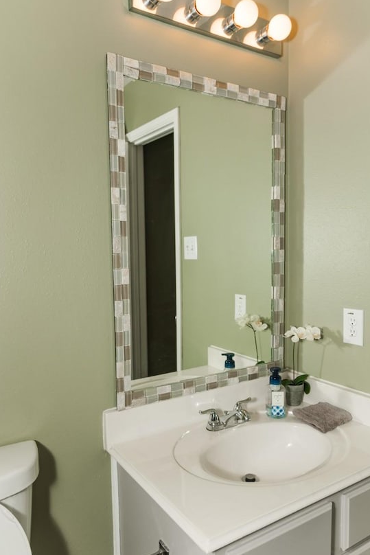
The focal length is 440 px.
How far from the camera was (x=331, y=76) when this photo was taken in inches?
58.8

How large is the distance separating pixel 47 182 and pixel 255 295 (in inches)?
32.5

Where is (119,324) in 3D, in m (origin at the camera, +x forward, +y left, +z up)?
(1.30, 0.19, -0.14)

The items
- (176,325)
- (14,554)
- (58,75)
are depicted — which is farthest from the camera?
(176,325)

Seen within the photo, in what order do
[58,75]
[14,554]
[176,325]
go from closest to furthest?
1. [14,554]
2. [58,75]
3. [176,325]

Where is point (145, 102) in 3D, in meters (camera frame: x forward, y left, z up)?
(1.33, 0.12, 0.52)

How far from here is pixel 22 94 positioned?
45.1 inches

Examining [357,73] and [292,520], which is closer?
[292,520]

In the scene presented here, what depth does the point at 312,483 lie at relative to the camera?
107cm

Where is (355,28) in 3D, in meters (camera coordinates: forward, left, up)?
(1.40, -0.54, 0.78)

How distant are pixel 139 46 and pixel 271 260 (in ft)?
2.74

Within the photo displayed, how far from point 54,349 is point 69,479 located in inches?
14.9

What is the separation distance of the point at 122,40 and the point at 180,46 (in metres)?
0.20

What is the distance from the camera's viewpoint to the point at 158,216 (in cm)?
137

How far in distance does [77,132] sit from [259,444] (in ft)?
3.55

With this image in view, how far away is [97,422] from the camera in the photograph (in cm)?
128

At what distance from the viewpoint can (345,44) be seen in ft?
4.71

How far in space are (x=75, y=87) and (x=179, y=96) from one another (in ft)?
1.10

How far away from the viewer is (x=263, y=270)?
1638 millimetres

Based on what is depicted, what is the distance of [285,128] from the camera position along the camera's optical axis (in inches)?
65.7

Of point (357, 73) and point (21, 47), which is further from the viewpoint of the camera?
point (357, 73)

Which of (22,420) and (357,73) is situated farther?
(357,73)

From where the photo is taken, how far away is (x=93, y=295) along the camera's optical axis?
1.26 m
